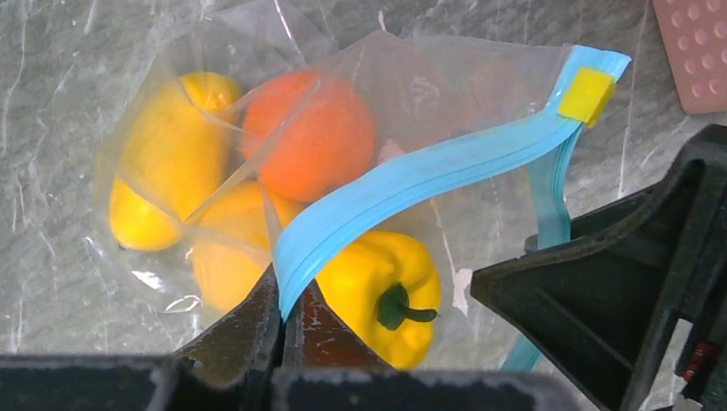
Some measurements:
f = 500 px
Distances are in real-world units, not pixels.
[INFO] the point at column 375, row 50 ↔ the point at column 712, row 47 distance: 190mm.
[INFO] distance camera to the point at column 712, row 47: 298mm.
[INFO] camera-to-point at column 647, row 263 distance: 164mm.
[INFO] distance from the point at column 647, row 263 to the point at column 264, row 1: 272mm.
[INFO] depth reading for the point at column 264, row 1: 327mm.
